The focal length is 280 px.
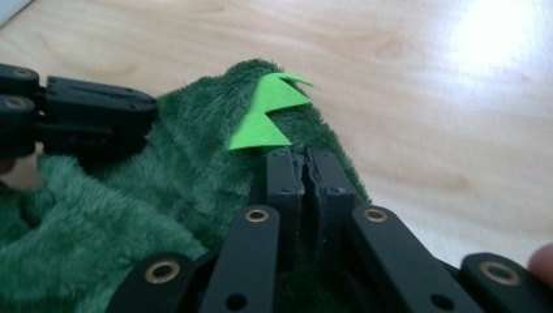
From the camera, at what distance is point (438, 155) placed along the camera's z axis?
0.365ft

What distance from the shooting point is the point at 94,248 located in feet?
0.265

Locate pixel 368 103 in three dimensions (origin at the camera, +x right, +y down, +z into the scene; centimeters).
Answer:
(4.2, -2.4, 12.7)

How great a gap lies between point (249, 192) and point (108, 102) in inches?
2.32

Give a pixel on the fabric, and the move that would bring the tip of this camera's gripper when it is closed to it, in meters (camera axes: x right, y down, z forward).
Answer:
(196, 142), offset (-0.036, -0.011, -0.017)

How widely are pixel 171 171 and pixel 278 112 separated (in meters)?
0.042

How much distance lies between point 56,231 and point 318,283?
7.5 centimetres

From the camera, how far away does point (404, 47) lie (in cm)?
14.0

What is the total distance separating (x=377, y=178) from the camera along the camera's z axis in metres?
0.111

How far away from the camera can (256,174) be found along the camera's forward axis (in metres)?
0.087

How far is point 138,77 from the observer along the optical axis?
161 mm

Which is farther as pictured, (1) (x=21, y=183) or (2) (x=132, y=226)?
(1) (x=21, y=183)

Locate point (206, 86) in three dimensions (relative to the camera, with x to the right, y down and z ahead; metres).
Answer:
(-0.025, -0.025, 0.104)

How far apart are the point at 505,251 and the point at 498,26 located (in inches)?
4.27

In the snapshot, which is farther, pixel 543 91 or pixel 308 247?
pixel 543 91

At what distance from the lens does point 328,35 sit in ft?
0.498

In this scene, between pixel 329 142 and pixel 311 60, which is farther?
pixel 311 60

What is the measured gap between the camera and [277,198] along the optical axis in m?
0.070
